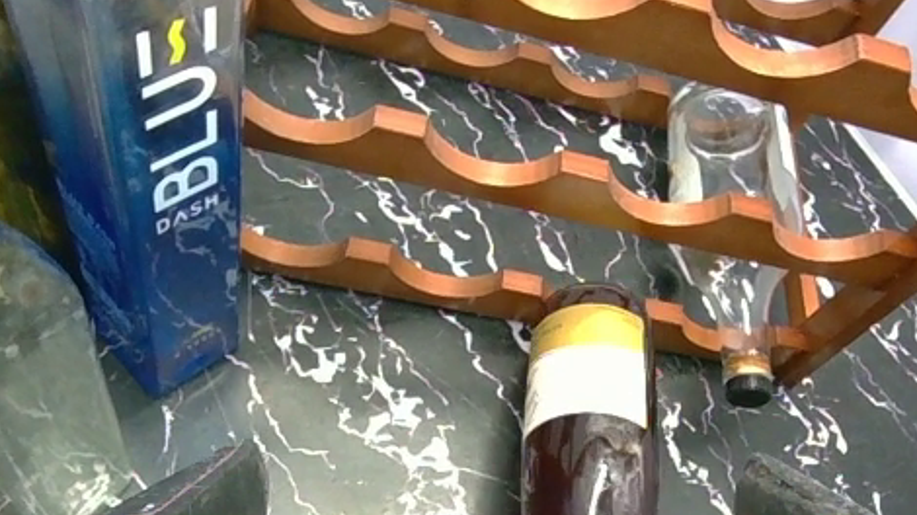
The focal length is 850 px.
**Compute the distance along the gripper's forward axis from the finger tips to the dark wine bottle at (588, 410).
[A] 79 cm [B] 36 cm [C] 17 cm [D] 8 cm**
[C]

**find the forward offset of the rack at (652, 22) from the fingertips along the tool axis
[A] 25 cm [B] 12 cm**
[A]

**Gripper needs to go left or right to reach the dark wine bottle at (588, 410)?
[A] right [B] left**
[A]

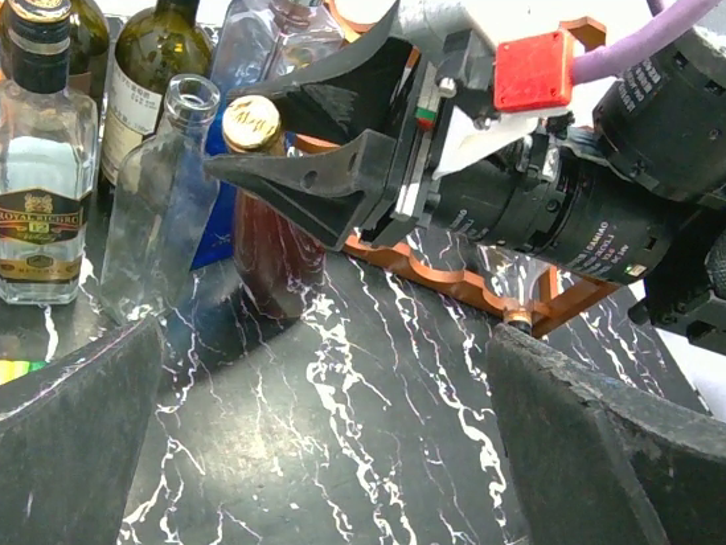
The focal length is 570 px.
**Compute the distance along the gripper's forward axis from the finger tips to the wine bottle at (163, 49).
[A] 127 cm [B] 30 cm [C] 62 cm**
[B]

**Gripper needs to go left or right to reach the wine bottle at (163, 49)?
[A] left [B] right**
[A]

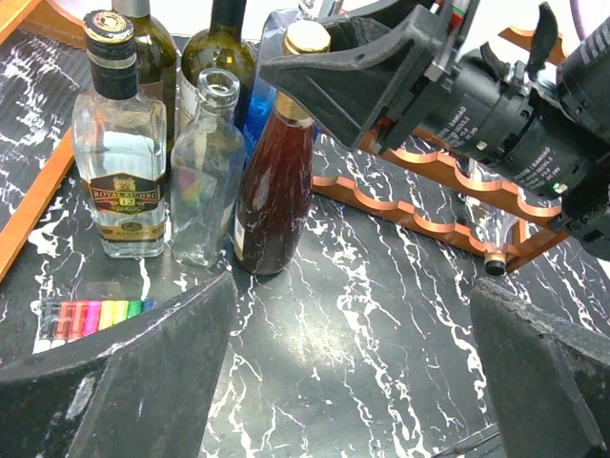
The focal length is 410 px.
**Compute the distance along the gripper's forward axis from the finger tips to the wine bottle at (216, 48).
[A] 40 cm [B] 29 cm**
[B]

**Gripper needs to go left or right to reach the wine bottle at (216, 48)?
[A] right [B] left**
[B]

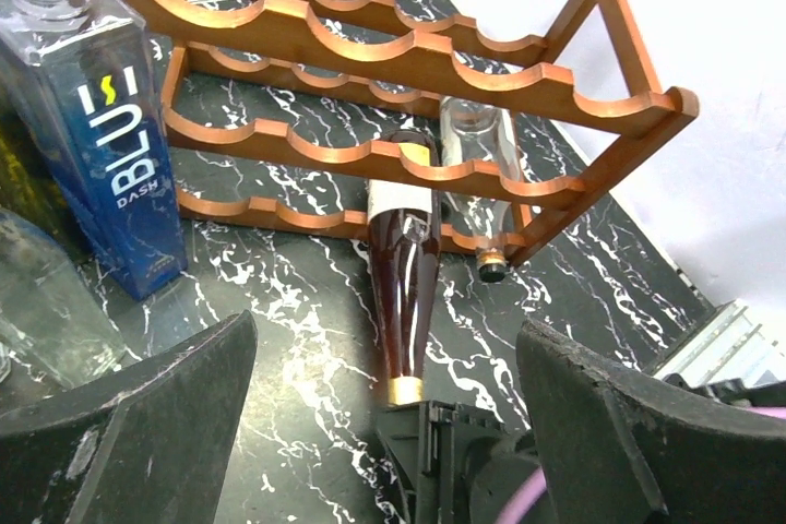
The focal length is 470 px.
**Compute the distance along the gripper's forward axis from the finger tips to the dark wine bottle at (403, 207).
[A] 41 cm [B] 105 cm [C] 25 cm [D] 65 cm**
[C]

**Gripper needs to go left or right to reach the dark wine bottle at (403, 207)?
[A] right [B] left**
[A]

